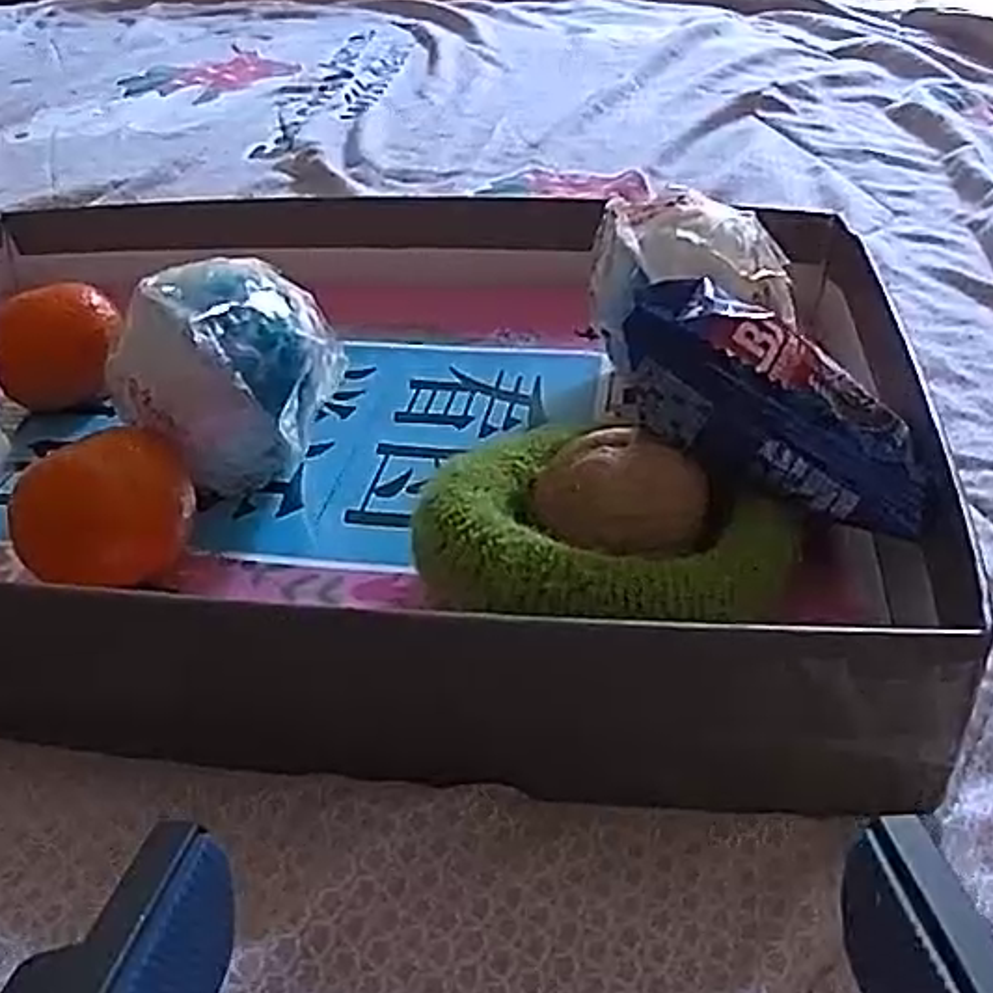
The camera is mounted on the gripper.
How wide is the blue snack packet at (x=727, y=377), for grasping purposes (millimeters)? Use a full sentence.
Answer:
From the image, the width of the blue snack packet at (x=727, y=377) is estimated at 30 mm.
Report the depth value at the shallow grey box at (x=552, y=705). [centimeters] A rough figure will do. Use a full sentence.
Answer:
The distance from the camera to the shallow grey box at (x=552, y=705) is 18 cm.
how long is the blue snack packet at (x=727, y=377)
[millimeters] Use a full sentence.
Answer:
From one end to the other, the blue snack packet at (x=727, y=377) is roughly 64 mm.
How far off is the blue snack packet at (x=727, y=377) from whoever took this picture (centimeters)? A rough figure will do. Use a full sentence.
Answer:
The blue snack packet at (x=727, y=377) appears at a camera distance of 21 cm.
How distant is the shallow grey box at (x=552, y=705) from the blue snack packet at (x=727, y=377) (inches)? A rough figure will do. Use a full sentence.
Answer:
The distance of the blue snack packet at (x=727, y=377) from the shallow grey box at (x=552, y=705) is about 3 in.
